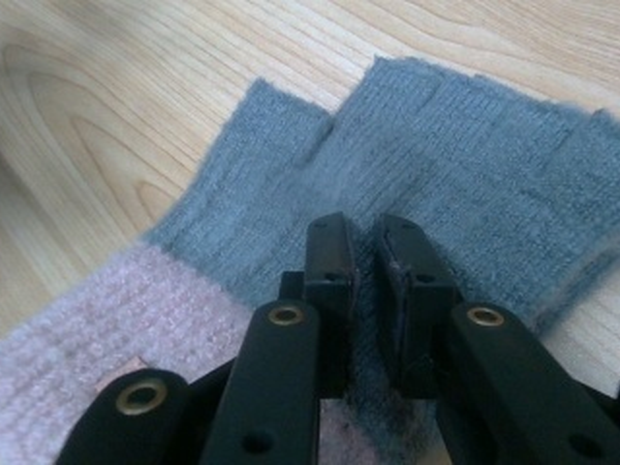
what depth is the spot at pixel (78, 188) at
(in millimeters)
I'd estimate 160 mm.
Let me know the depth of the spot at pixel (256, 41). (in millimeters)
175 mm from the camera.
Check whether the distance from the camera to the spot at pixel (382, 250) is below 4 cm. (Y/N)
N.
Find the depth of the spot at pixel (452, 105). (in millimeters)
About 120 mm from the camera.
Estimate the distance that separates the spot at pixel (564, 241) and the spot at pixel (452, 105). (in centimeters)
It comes to 4.9 cm.
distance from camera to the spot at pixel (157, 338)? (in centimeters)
The depth is 10.1 cm.
